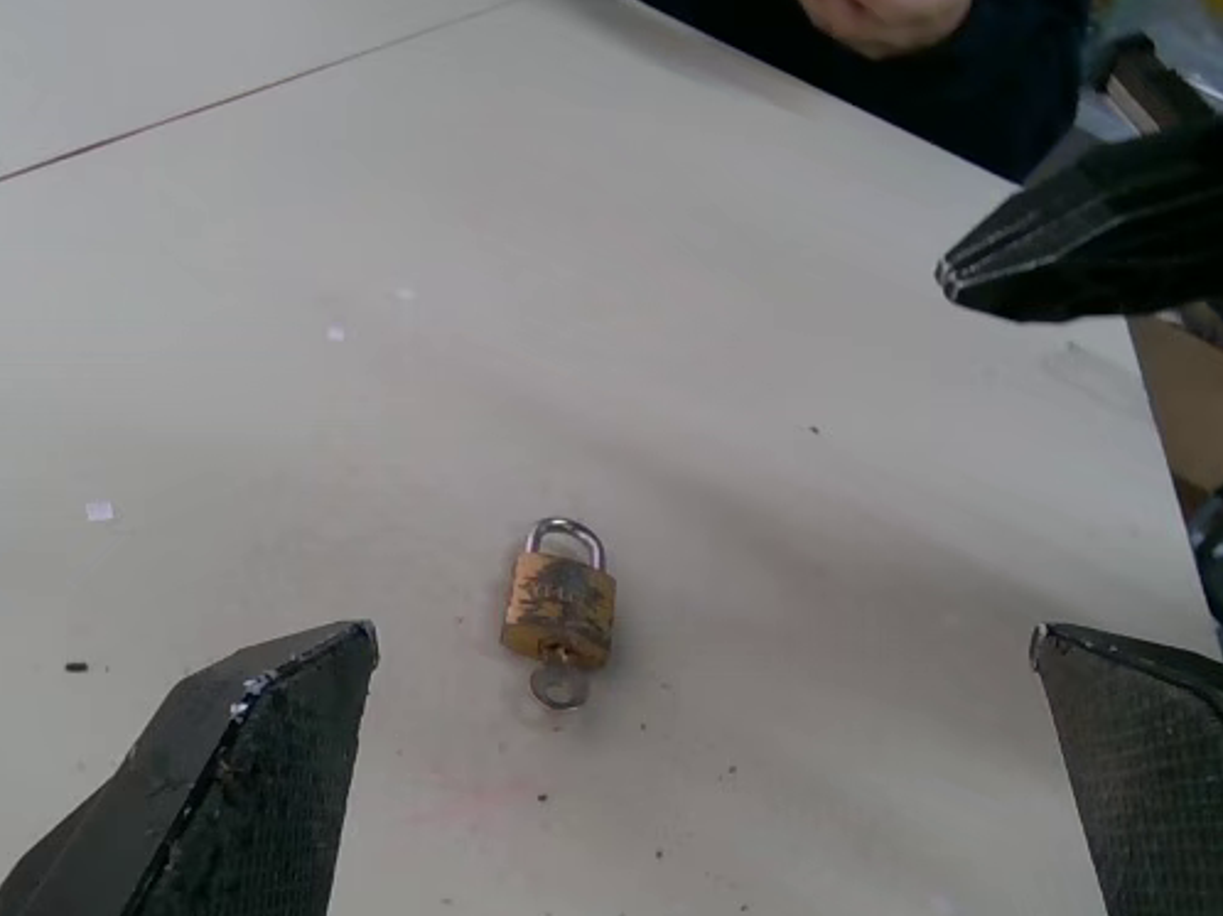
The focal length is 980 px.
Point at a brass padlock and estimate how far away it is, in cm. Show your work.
Pixel: (558, 620)
Endpoints: (509, 604), (613, 623)
Span in the image = √((613 - 509)² + (623 - 604)²) = 106 px
Physical span ≈ 2.3 cm
Distance = focal length · physical span / span in the image = 980 · 2.3 / 106 = 21.3 cm
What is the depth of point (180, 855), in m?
0.06
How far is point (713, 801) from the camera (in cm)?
19.4
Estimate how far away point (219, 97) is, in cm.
32.4
